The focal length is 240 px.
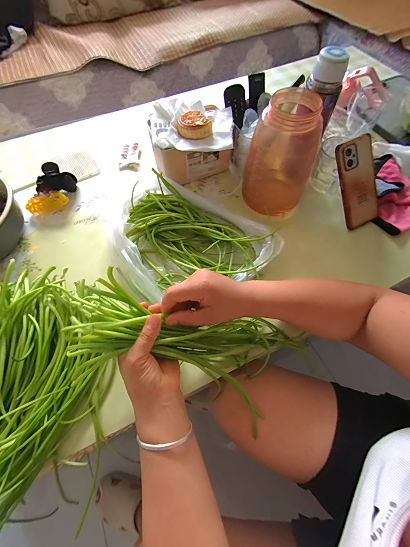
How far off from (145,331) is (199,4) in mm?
1793

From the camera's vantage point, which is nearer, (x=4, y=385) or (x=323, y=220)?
(x=4, y=385)

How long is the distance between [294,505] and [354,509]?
0.430 metres

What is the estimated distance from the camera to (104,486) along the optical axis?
0.662 metres

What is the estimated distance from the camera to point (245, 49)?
116.0cm

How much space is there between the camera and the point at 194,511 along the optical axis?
25.7cm

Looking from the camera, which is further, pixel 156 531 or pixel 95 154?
pixel 95 154

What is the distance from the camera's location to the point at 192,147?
0.470 metres

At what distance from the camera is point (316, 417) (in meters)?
0.350

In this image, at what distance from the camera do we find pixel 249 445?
1.154ft

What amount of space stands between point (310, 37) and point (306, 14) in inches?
5.80

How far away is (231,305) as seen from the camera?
322 millimetres

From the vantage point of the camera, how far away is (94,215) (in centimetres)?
53.0

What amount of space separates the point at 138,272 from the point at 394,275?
1.570 feet

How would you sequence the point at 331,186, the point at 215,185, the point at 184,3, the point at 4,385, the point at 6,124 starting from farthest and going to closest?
the point at 184,3, the point at 6,124, the point at 215,185, the point at 331,186, the point at 4,385

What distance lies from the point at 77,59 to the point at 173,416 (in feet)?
4.277

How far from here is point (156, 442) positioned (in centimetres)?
27.2

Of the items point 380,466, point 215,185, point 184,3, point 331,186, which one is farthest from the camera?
point 184,3

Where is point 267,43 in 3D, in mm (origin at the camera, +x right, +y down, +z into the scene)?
(310, -1135, 1211)

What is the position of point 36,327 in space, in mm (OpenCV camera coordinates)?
(-258, 82, 375)

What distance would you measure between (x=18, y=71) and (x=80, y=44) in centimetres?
26.4

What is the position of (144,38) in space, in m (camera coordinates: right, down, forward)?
(-0.272, -1.056, 1.100)
